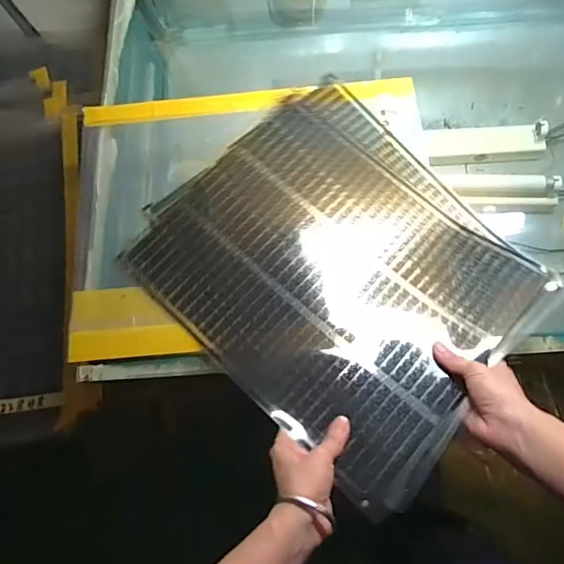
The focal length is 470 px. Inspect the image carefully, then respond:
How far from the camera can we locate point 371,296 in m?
0.56

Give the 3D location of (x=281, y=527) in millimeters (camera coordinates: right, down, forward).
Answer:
(2, 211, 421)

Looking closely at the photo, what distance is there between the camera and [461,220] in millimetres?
581

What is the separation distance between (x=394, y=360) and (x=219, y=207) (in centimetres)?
29.4

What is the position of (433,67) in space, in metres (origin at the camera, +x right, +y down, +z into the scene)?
(0.384, -0.541, 1.115)

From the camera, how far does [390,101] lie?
0.63 metres

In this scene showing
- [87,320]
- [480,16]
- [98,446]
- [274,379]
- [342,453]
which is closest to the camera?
[342,453]

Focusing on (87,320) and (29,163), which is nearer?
(87,320)

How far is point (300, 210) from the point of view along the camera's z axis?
2.003 feet

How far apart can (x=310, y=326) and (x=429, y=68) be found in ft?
2.89

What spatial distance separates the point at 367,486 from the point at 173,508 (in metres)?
0.50

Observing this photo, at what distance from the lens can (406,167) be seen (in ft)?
1.99

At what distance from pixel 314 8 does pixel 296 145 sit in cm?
32.5

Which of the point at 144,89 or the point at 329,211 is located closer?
the point at 329,211

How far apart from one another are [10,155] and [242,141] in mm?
694

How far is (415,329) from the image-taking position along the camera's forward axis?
0.53 meters

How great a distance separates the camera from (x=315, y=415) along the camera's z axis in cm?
51.6

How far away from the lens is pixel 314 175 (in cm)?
62.0

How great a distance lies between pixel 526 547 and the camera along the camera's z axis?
1179 millimetres

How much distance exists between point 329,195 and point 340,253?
8.2 centimetres

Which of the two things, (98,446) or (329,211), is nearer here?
(329,211)

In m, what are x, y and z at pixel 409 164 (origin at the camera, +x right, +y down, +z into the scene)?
(0.173, -0.159, 0.606)

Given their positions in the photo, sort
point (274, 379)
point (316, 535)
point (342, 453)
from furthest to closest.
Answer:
1. point (274, 379)
2. point (342, 453)
3. point (316, 535)
